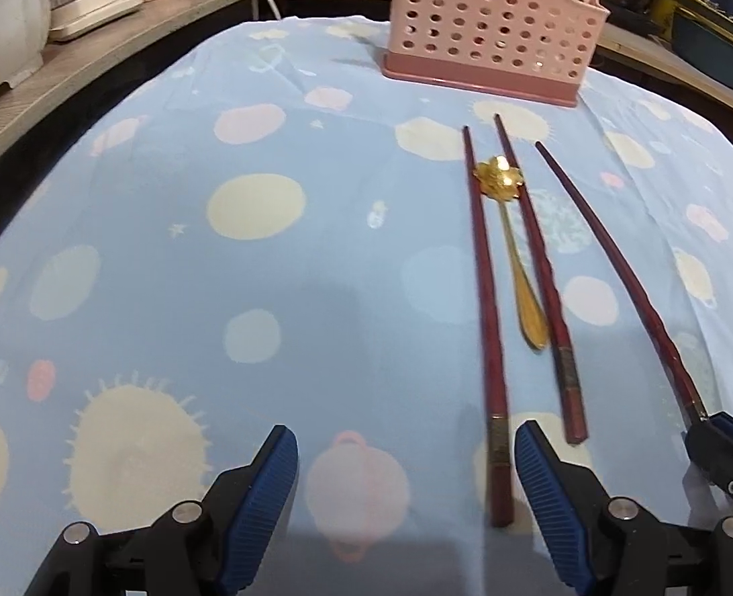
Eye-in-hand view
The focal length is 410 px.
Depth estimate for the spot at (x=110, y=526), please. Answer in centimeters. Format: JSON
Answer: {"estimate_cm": 11.1}
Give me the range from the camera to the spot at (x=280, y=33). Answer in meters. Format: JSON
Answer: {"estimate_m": 0.387}
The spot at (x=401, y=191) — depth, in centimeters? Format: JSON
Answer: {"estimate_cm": 21.7}
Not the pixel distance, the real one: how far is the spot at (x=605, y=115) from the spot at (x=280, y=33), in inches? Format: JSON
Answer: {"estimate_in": 13.9}
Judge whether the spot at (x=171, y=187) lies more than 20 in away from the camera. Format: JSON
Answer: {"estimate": false}
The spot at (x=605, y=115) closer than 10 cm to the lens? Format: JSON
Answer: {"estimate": false}
